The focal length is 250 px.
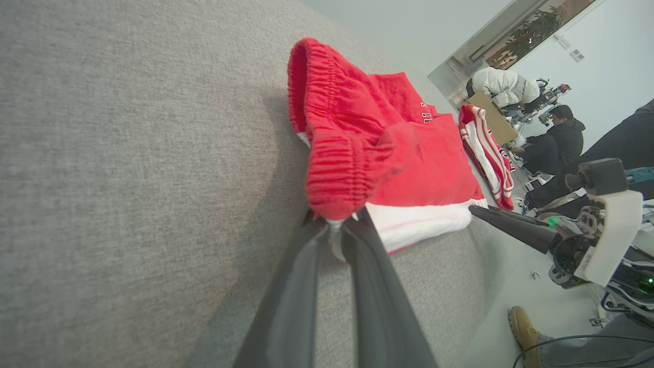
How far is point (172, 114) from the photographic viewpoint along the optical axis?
0.12 metres

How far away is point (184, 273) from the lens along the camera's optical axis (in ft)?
0.31

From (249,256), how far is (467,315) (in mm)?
219

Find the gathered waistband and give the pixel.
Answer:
(327,173)

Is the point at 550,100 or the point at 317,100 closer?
the point at 317,100

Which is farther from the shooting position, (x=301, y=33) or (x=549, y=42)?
(x=549, y=42)

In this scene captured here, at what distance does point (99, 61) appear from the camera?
0.11 m

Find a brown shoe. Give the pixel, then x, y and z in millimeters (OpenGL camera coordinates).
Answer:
(523, 326), at (723, -575, -892)

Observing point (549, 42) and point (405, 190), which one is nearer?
point (405, 190)

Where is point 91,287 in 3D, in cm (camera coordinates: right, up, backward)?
(-7.9, -3.8, -7.7)

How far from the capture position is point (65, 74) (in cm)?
9.9

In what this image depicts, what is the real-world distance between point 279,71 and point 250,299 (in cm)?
16.2

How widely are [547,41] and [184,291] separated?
181.30 inches

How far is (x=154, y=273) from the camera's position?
3.51 inches

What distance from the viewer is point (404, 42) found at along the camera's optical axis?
965 mm

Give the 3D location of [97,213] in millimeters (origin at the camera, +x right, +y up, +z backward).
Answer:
(-85, -15, -86)

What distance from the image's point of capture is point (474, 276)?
0.26 meters

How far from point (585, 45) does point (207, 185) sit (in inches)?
177.28

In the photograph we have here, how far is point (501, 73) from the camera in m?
2.67
